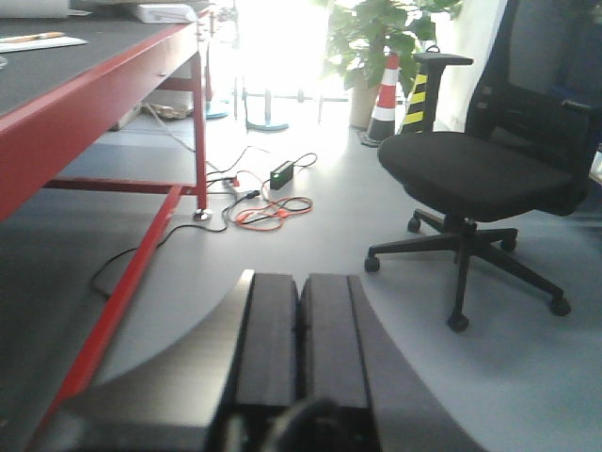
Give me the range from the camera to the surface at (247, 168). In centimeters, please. 247.5 centimeters.
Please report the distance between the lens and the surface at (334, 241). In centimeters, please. 183.8 centimeters.
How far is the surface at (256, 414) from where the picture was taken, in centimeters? 7.7 centimeters.
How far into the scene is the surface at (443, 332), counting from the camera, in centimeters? 139.7 centimeters.
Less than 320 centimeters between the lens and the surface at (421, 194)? Yes.
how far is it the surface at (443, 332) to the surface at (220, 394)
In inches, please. 57.0 inches.
